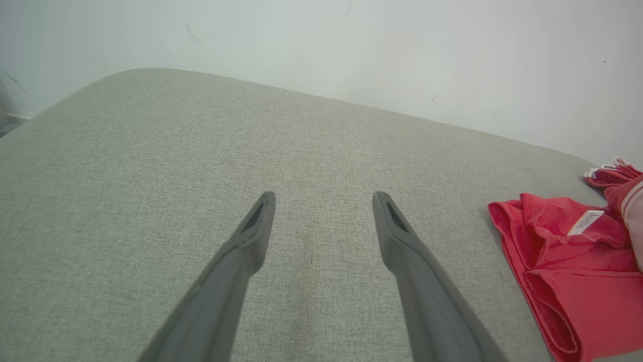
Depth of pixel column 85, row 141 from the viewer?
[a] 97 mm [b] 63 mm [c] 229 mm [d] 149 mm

c

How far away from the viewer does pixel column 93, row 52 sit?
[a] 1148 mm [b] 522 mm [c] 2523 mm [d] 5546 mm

b

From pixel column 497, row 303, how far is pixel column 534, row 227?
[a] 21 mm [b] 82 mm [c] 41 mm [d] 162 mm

b

